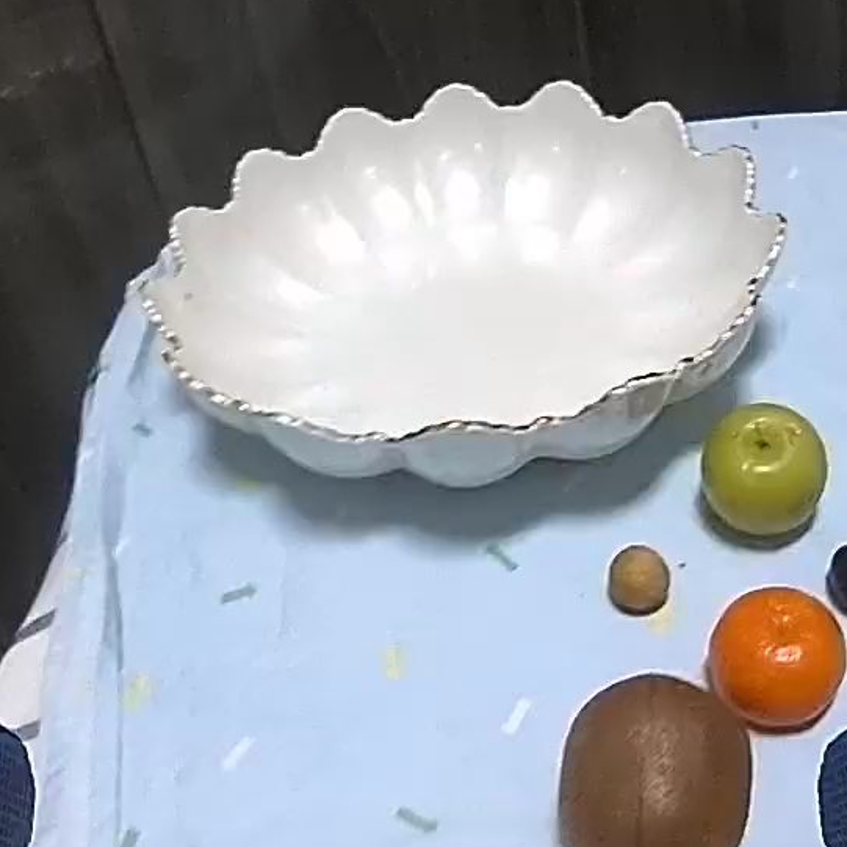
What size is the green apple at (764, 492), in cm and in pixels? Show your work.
Physical size ≈ 5.1 cm
Edge pixels: (764, 401), (764, 542)
Size in pixels = 542 - 401 = 141 px
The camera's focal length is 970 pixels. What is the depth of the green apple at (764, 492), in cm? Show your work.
Distance = focal length * physical size / size in pixels = 970 * 5.1 / 141 = 35.1 cm
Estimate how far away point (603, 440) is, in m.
0.35
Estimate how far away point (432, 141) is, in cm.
51.9
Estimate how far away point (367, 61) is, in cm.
70.1
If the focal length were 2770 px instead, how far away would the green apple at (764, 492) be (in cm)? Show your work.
Distance = focal length * physical size / size in pixels = 2770 * 5.1 / 141 = 100.2 cm
